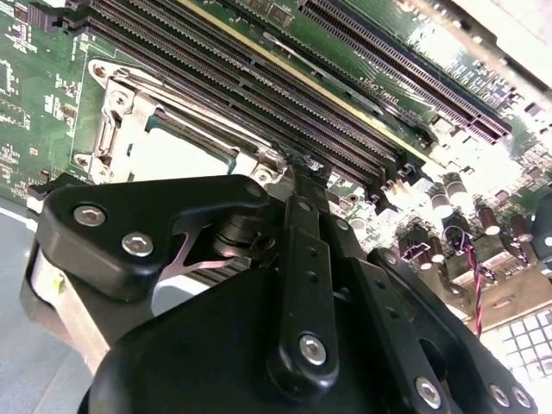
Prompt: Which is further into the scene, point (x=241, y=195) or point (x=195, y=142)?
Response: Point (x=195, y=142)

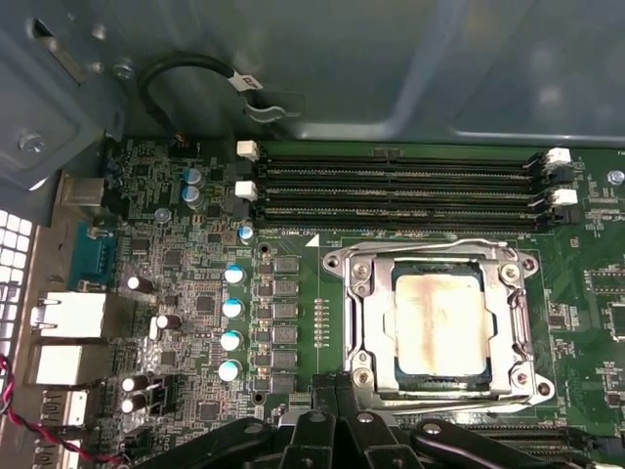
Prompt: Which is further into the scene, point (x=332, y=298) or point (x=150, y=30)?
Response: Point (x=332, y=298)

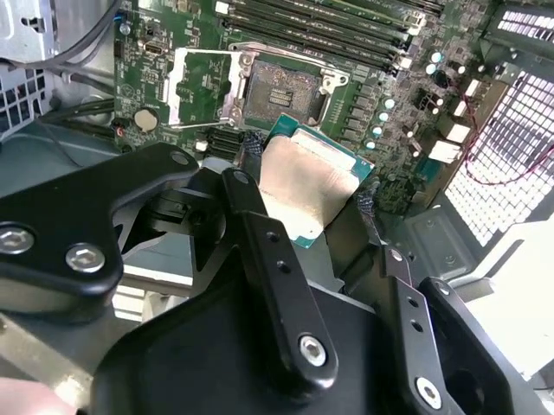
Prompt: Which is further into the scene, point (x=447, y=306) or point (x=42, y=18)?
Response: Point (x=42, y=18)

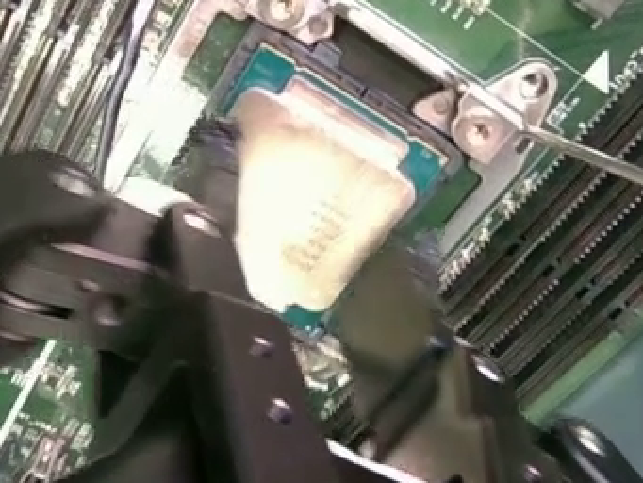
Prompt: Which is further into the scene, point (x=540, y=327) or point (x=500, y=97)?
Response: Point (x=540, y=327)

